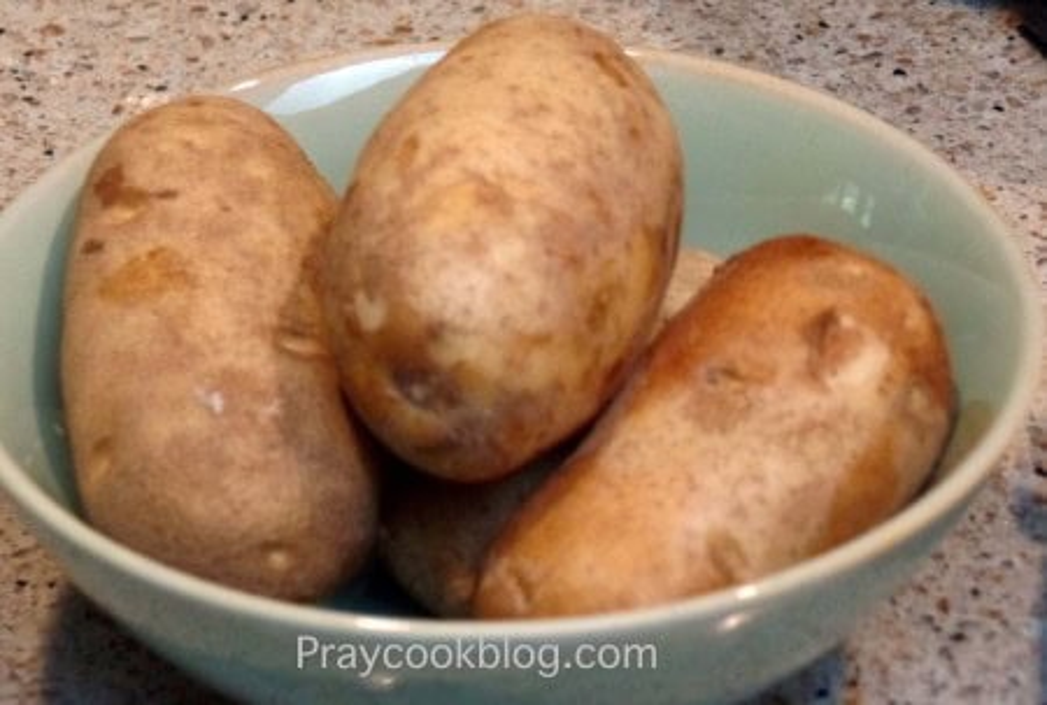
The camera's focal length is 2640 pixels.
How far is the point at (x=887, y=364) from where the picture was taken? about 23.9 inches
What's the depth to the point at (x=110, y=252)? about 25.2 inches
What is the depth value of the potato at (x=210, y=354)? about 24.2 inches
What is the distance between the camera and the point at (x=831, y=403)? about 23.6 inches
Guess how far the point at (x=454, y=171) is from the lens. about 23.5 inches
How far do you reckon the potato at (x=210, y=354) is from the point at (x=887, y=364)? about 6.2 inches
